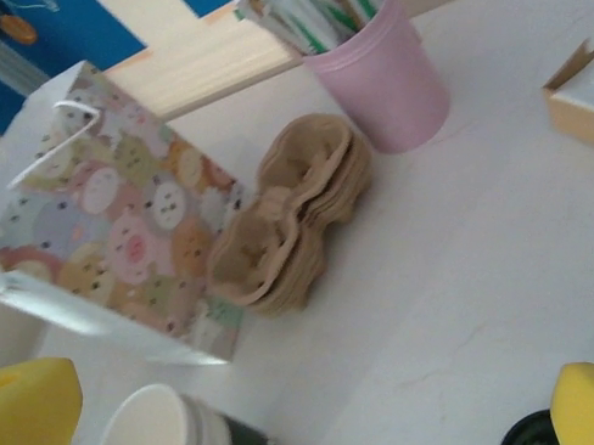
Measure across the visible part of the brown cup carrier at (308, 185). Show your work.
True span: about 20.5 cm
Opposite edges: (242, 305), (344, 121)
Span in the image = sqrt((344 - 242)^2 + (305 - 121)^2) = 210 px
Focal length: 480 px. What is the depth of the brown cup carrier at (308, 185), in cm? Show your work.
Distance = focal length * true span / span in the image = 480 * 20.5 / 210 = 46.9 cm
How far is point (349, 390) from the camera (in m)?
0.426
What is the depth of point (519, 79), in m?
0.493
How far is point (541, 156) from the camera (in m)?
0.436
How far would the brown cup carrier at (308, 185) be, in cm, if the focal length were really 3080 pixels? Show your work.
Distance = focal length * true span / span in the image = 3080 * 20.5 / 210 = 300.7 cm
